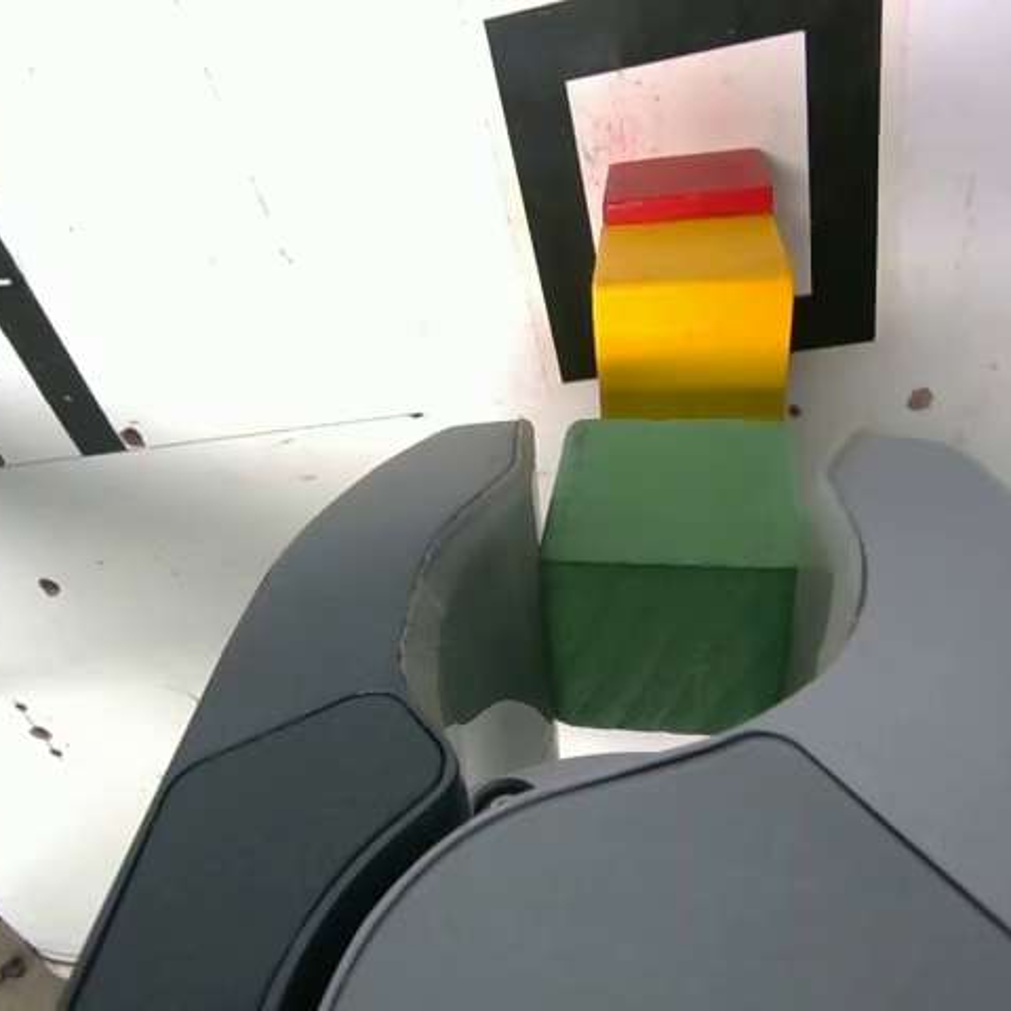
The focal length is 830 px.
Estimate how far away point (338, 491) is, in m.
0.309
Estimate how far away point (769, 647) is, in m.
0.120
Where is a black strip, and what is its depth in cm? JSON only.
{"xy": [32, 327], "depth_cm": 28.2}
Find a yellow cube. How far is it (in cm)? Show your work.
Position in the image: (694, 295)
Endpoints: (595, 318), (790, 318)
Size in pixels = 790 − 595 = 195 px
True size ≈ 3.9 cm
Depth = focal length × true size / size in pixels = 830 × 3.9 / 195 = 16.6 cm
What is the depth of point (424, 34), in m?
0.215
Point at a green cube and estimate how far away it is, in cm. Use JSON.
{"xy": [702, 563], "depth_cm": 11.7}
